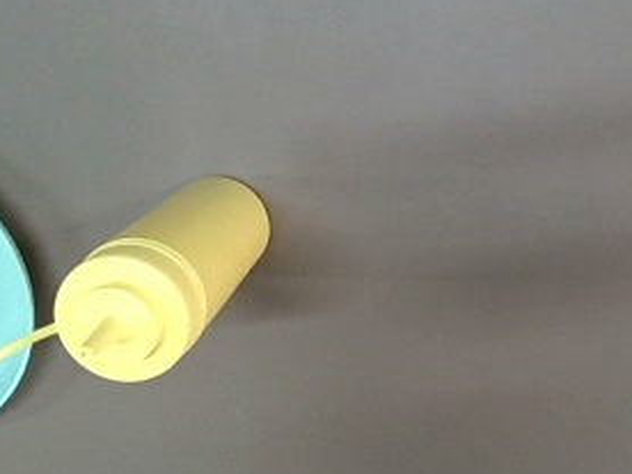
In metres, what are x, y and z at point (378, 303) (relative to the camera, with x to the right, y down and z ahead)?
(0.041, 0.042, 0.565)

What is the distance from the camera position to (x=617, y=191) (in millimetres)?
513

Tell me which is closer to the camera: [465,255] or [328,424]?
[465,255]

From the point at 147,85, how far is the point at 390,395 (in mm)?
246

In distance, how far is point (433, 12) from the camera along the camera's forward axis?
1.664 feet

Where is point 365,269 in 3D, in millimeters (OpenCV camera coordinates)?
(32, 20, 560)

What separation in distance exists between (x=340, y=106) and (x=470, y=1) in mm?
99

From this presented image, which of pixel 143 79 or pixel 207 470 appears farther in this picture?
pixel 207 470

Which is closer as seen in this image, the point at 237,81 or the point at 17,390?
the point at 237,81

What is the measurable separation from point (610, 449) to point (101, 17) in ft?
1.369

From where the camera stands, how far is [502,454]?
1.896 feet

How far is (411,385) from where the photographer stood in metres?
0.577

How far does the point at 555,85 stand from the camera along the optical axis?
504mm

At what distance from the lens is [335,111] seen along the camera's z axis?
53.6 cm

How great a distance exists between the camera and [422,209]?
1.776 ft

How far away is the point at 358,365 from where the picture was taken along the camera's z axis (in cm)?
58.0

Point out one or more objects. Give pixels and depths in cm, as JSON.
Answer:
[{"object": "mustard bottle", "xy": [156, 282], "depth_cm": 41.2}]

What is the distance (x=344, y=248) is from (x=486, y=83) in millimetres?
135
